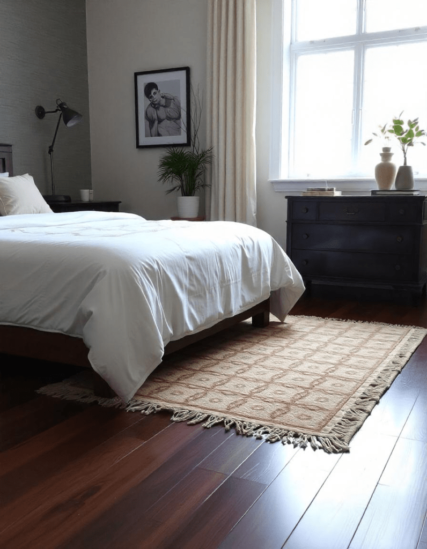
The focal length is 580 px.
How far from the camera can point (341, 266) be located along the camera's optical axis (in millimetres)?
4090

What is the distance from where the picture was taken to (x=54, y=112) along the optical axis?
5.00 m

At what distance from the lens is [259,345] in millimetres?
2920

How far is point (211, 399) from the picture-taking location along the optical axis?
7.06ft

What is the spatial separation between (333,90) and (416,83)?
0.63 meters

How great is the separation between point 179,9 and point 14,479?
4407 mm

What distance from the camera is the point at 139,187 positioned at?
5.37 m

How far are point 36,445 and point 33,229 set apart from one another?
1231 millimetres

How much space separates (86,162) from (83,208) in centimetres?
87

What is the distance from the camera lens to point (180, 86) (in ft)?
16.5

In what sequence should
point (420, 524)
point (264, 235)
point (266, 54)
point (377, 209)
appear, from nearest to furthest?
point (420, 524) < point (264, 235) < point (377, 209) < point (266, 54)

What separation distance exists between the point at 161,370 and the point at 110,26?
392 cm

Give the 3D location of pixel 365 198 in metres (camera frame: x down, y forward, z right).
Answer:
(-0.52, 3.94, 1.04)

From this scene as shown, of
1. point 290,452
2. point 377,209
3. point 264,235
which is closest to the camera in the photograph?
point 290,452

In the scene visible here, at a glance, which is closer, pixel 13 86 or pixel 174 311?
pixel 174 311

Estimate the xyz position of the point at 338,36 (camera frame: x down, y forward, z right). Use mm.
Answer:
(-1870, 4520, 984)

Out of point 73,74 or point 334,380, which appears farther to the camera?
point 73,74

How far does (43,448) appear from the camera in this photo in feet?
5.77

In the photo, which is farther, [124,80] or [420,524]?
[124,80]

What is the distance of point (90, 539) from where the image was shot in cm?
130

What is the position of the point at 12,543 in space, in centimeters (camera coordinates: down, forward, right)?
(60, 128, -45)

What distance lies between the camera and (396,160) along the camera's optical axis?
4.39 meters

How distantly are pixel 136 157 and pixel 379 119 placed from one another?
219 centimetres
